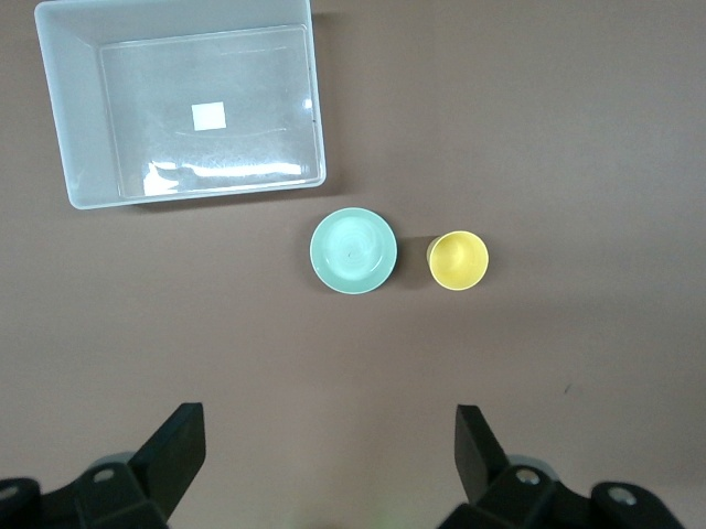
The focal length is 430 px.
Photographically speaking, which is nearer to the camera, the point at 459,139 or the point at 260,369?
the point at 459,139

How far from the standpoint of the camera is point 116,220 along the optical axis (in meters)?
0.624

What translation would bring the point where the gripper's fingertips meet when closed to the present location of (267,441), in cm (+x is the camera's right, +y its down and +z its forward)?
(-13.0, 21.0, 50.8)

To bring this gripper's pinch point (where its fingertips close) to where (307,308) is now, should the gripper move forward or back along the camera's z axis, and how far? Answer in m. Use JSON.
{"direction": "forward", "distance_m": 0.480}

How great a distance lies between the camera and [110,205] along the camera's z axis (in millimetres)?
552

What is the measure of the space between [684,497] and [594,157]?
570 mm

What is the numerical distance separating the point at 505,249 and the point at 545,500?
57.2 cm

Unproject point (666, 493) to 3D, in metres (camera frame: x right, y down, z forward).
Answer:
(0.503, 0.363, 0.688)

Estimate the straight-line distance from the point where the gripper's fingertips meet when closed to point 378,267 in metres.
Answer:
0.469

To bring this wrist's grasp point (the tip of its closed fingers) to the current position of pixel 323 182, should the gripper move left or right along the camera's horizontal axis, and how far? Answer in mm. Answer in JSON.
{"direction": "left", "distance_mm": 37}

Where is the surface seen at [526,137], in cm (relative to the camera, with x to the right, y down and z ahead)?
(24.5, -19.0, 61.2)

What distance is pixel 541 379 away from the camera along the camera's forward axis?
661mm

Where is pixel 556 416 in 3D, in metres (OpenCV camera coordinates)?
(0.315, 0.232, 0.669)

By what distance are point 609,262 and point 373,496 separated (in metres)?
0.518

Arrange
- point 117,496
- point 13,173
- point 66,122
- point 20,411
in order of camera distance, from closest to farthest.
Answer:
point 117,496 < point 66,122 < point 13,173 < point 20,411

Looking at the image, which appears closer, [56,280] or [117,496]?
[117,496]

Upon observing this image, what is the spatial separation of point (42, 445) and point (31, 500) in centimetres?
74.5

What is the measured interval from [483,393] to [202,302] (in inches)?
17.86

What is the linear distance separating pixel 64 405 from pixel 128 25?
0.564m

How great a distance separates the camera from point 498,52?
0.596m

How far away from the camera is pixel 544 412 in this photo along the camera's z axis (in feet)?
2.192

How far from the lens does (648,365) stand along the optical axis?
65.9 centimetres

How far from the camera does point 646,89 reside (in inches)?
23.77

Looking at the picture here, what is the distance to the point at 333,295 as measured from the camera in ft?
2.107

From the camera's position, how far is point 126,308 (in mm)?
642

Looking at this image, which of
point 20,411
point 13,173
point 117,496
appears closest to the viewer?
point 117,496
